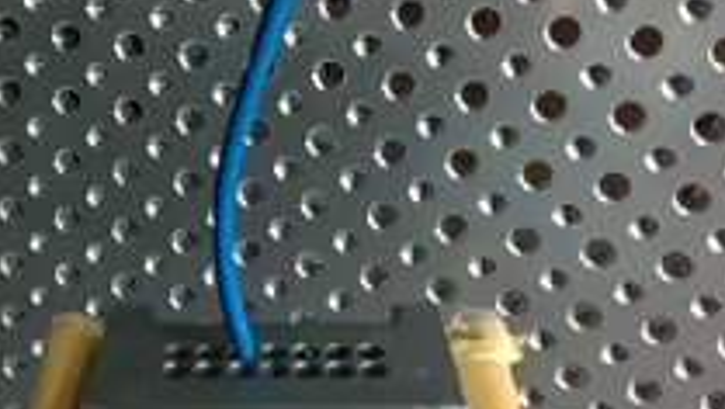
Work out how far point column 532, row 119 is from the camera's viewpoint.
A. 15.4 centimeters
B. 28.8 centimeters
B. 28.8 centimeters
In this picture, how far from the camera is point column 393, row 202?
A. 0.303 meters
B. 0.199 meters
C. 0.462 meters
A. 0.303 meters
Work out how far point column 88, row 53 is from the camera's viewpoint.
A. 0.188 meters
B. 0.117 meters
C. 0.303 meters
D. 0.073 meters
C. 0.303 meters
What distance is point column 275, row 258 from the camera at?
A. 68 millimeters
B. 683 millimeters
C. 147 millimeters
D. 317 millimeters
D. 317 millimeters
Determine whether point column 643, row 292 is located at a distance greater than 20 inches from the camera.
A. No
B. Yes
A. No
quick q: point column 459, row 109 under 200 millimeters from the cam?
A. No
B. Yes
A. No
